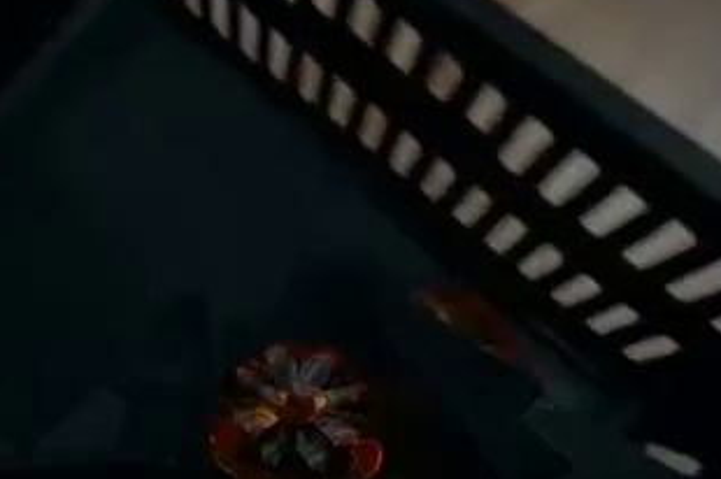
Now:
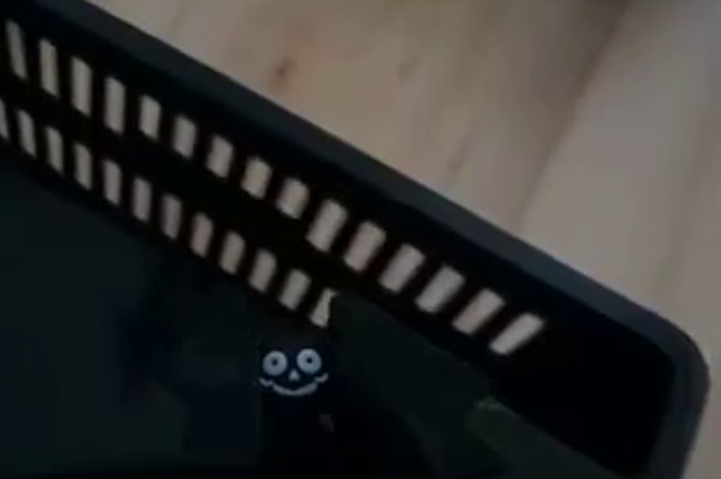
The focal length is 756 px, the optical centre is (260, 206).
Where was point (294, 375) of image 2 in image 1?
on the gripper
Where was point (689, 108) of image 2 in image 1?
out of view
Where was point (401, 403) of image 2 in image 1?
on the gripper
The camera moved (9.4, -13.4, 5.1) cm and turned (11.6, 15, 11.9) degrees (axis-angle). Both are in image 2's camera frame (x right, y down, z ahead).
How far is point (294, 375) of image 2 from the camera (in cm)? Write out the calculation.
In image 1: it moves with the camera, so can't triangulate
Depth ~ 9.3 cm
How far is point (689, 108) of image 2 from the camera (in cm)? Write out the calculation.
In image 1: out of view, so can't triangulate
Depth ~ 18.9 cm
